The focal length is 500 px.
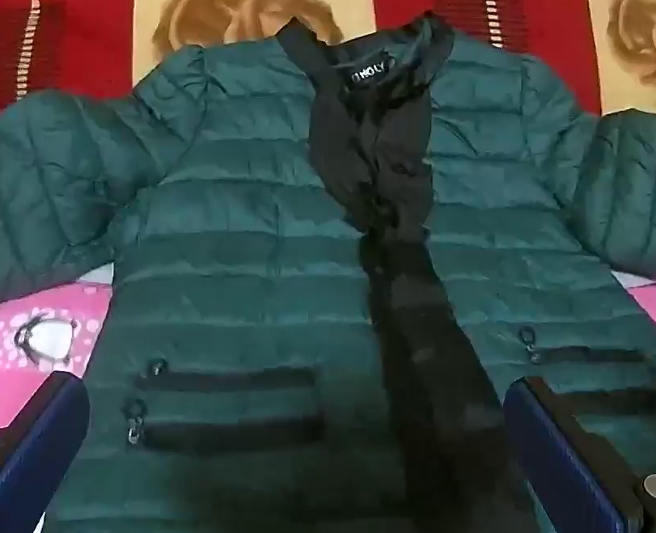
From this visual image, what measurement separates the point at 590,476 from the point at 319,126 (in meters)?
0.410

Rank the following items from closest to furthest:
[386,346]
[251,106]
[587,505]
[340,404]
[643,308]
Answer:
[587,505], [340,404], [386,346], [643,308], [251,106]

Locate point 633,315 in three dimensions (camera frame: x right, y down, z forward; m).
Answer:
(0.261, 0.044, 0.369)

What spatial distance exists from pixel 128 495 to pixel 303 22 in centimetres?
46.2

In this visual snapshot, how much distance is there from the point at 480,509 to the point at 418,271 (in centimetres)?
19.5

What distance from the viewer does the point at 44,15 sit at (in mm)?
460

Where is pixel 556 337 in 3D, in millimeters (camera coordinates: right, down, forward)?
(168, 53, 338)

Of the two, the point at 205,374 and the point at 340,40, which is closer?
the point at 205,374

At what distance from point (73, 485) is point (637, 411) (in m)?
0.357

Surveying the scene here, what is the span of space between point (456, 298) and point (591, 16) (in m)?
0.404

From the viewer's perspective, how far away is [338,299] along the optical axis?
1.144 ft

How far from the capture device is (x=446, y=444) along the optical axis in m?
0.262

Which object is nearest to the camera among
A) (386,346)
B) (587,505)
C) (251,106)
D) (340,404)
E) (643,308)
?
(587,505)

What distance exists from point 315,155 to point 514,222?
19.5 cm

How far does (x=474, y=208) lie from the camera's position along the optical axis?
17.80 inches

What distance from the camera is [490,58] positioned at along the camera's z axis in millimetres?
472

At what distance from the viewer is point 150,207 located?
388 millimetres

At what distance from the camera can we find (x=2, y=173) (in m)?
0.345

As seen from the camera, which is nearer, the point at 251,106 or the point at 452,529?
the point at 452,529

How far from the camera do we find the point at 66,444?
9.2 centimetres

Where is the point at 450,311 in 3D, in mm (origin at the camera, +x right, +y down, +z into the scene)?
(88, 33, 352)

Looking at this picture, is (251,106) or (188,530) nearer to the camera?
(188,530)

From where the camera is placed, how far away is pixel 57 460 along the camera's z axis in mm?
87
